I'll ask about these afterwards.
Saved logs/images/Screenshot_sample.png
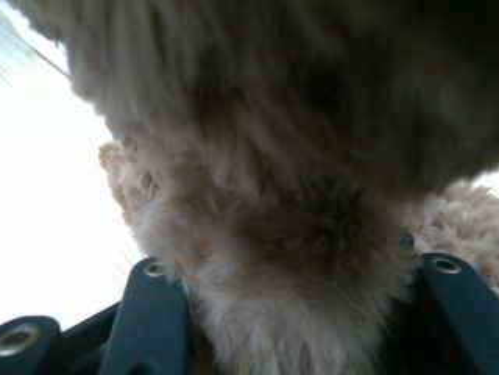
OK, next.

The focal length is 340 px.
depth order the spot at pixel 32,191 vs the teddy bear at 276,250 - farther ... the spot at pixel 32,191
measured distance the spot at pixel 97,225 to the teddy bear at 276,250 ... 148 millimetres
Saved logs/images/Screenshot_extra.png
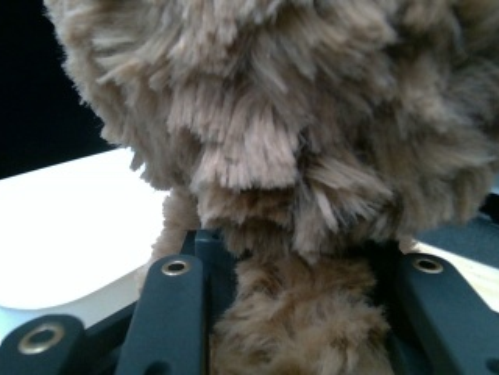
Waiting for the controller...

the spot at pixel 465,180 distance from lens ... 62 millimetres
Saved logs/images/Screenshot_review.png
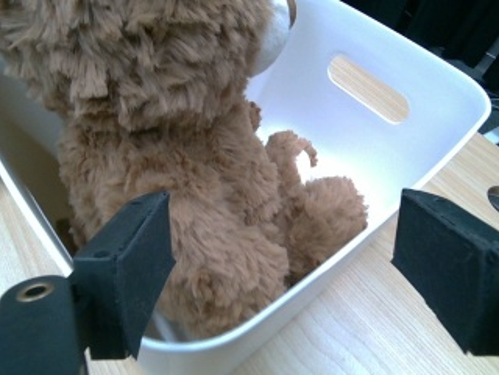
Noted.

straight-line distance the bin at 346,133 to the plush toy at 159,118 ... 229 millimetres
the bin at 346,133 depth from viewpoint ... 313 millimetres
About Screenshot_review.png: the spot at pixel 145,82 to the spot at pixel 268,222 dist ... 107 millimetres
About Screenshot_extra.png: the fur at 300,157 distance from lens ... 62 millimetres
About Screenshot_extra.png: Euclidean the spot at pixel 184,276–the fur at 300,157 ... 33 millimetres
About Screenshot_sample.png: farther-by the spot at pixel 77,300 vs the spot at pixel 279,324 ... 97 millimetres
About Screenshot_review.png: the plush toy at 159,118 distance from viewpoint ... 122 millimetres
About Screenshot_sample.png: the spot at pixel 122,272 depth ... 169 millimetres
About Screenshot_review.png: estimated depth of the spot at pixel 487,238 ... 67 millimetres
